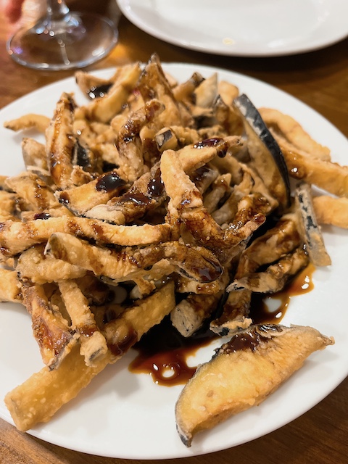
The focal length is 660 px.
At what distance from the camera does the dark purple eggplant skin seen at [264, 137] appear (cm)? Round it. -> around 34cm
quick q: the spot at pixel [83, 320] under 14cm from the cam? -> no
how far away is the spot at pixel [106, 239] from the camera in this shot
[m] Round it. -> around 0.29m
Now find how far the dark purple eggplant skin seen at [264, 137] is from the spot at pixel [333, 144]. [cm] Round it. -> around 6cm
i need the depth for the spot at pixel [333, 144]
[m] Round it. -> around 0.38m
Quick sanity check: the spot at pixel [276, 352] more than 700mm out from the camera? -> no
